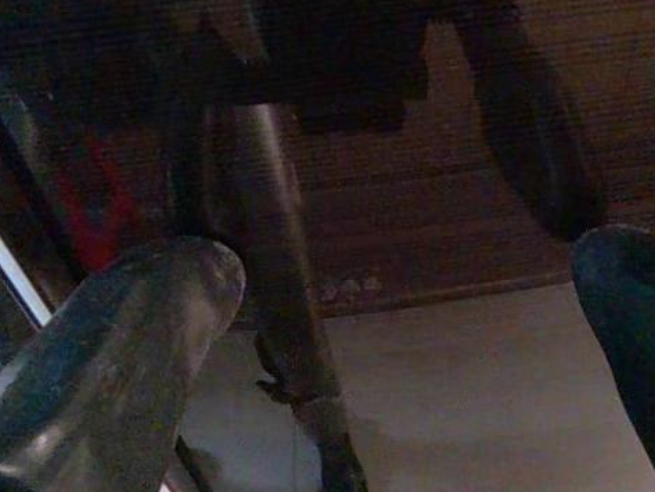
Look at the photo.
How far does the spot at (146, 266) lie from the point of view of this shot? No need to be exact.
The camera is 8 centimetres from the spot at (146, 266).

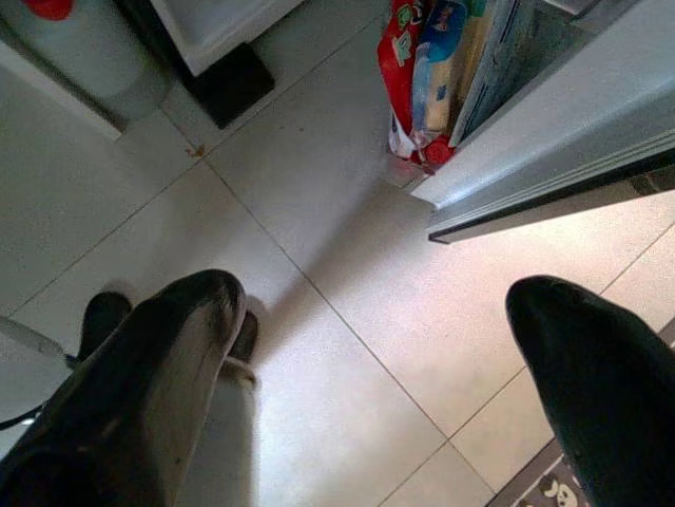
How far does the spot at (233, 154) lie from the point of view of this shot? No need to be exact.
The camera is 66 centimetres from the spot at (233, 154).

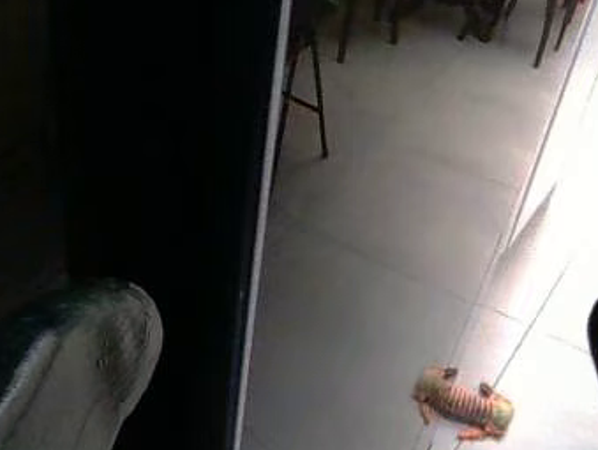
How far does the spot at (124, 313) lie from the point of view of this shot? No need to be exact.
The camera is 9 centimetres from the spot at (124, 313).

